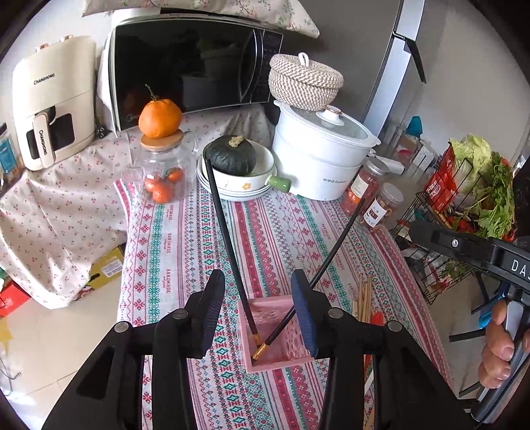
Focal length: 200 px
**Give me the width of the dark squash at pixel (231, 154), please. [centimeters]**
10.6 cm or so.

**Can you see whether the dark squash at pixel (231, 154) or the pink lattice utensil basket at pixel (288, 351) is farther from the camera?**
My answer is the dark squash.

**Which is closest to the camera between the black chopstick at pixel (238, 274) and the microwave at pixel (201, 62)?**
It's the black chopstick.

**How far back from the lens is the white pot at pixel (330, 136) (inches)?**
It's 13.1 in away.

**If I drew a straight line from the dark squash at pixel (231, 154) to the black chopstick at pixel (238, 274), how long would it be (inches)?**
About 10.3 in, straight-line.

